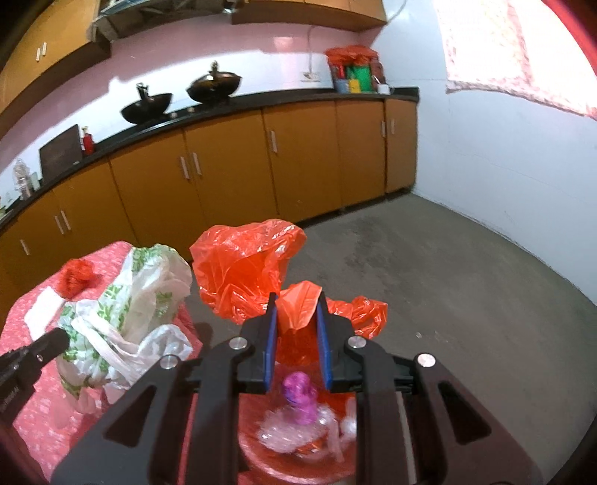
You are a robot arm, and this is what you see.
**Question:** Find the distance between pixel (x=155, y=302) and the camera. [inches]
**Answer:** 5.7 inches

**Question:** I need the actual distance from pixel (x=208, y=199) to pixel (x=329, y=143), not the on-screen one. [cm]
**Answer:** 70.4 centimetres

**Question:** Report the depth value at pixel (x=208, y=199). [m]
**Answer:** 1.023 metres

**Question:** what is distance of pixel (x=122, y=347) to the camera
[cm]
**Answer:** 11.2 centimetres

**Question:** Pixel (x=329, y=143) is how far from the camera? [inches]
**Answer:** 45.9 inches

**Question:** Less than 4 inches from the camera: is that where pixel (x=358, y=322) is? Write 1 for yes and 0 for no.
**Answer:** 0

